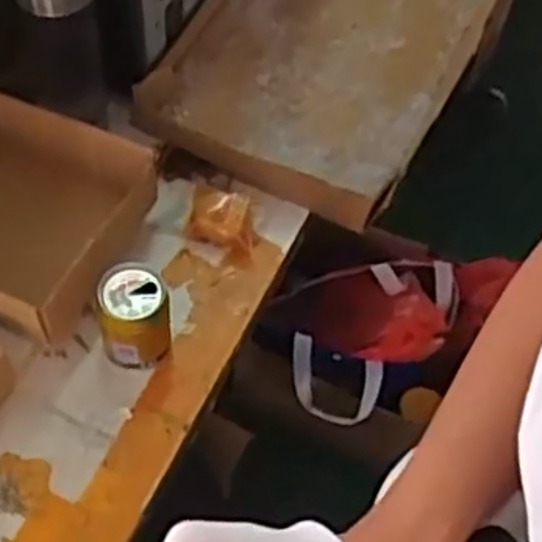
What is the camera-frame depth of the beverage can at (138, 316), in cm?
82.5
